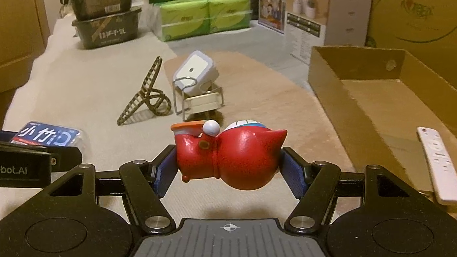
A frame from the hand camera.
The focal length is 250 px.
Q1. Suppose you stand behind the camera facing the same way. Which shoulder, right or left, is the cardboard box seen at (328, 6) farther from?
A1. left

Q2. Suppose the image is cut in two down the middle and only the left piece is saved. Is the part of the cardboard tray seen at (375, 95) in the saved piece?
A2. no

